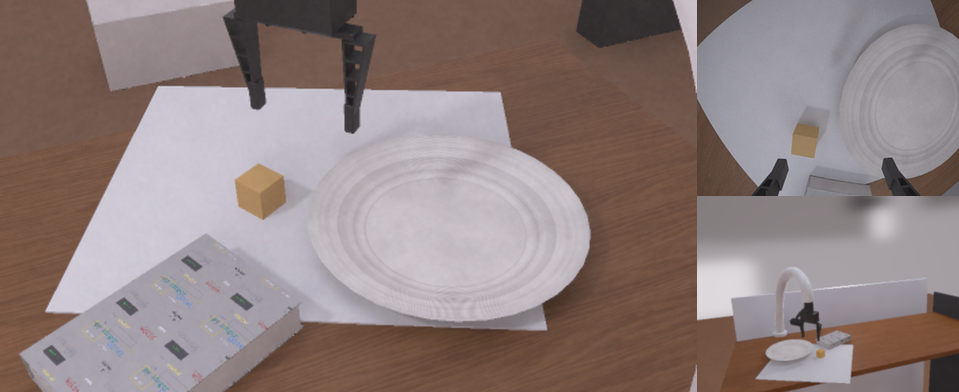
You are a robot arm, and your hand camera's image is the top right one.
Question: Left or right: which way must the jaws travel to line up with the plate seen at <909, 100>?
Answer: right

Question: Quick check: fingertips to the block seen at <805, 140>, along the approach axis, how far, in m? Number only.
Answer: 0.066

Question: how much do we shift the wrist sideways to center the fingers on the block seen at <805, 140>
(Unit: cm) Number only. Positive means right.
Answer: -3.9

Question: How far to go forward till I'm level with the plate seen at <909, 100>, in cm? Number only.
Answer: 9.9

